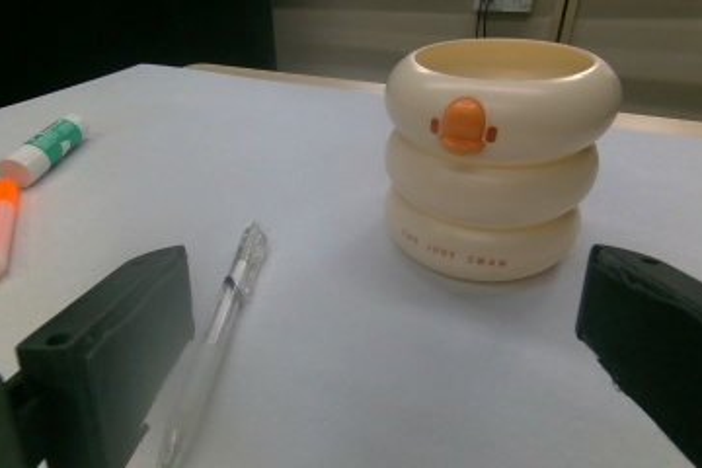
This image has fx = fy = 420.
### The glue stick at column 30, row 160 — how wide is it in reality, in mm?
26 mm wide.

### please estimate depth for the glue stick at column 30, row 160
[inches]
It's 12.6 in away.

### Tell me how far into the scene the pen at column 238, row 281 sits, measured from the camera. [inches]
The camera is 8.8 in from the pen at column 238, row 281.

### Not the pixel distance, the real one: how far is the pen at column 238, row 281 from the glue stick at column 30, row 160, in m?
Close to 0.224 m.

